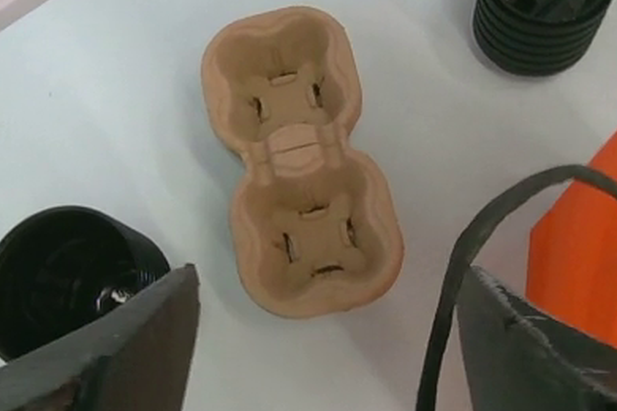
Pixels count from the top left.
sideways move needed to align with the brown pulp cup carrier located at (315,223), in mm?
left: 10
Tell me the along-axis distance from the gripper's tips to the brown pulp cup carrier. Use mm. Just the number.
185
